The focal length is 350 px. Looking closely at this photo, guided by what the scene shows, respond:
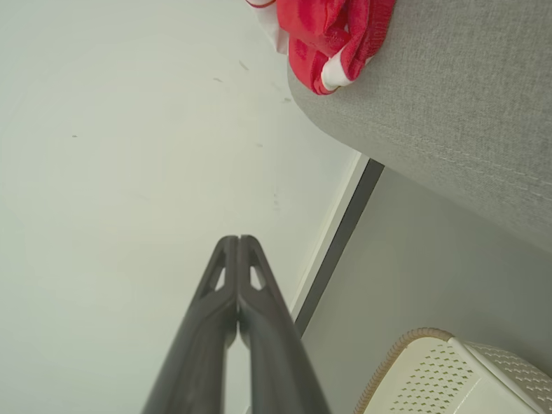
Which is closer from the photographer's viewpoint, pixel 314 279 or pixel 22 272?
pixel 22 272

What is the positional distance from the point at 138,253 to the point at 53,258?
16.1cm

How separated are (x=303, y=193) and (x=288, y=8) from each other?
47.2cm

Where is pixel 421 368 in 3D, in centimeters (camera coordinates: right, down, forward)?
(19.1, 21.2, 43.5)

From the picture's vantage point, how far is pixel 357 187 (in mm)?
705

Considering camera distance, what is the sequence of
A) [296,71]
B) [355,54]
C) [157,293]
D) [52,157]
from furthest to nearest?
[157,293], [52,157], [296,71], [355,54]

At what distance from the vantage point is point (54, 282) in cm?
64.1

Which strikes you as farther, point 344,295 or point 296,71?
point 344,295

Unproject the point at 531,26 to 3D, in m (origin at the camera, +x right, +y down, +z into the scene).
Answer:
(0.107, -0.076, 0.151)

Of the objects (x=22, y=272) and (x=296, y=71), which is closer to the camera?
(x=296, y=71)

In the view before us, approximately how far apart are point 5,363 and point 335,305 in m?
0.768

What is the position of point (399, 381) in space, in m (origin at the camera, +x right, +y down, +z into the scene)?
(0.166, 0.234, 0.443)

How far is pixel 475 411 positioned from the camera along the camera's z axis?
45.7 cm

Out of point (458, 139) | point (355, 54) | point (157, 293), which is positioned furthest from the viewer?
point (157, 293)

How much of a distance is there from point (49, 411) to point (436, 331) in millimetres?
940

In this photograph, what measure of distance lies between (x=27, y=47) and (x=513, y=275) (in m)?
0.759

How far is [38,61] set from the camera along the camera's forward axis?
49.4 centimetres

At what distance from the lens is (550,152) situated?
0.150m

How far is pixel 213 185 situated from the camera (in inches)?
25.22

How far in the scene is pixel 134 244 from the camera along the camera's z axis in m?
0.651

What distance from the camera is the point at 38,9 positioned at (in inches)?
18.51

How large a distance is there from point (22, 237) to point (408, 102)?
67.3 centimetres

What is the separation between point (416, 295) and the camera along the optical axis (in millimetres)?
593
